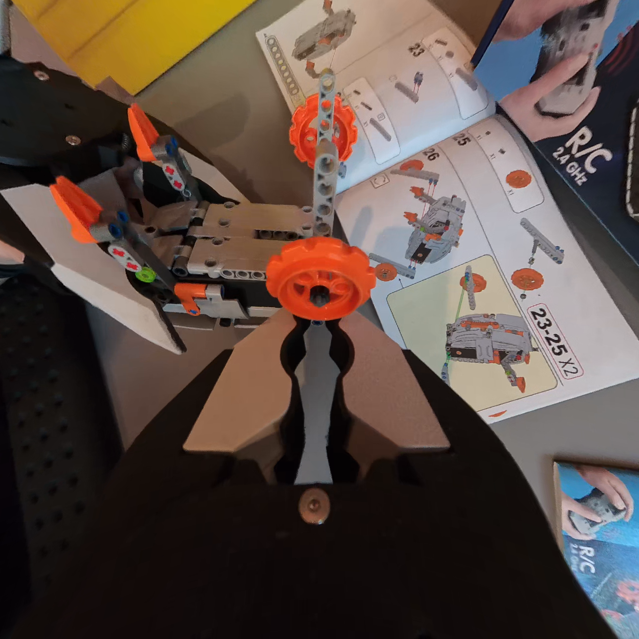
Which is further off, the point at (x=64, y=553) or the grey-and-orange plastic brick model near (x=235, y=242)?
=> the point at (x=64, y=553)
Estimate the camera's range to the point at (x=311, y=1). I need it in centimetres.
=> 23.1 centimetres
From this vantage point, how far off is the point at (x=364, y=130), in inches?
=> 7.5 inches
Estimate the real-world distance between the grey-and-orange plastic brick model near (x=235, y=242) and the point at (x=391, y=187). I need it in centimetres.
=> 11.6 centimetres
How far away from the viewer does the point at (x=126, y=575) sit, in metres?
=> 0.042 metres
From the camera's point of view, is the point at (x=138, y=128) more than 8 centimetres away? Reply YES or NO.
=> YES
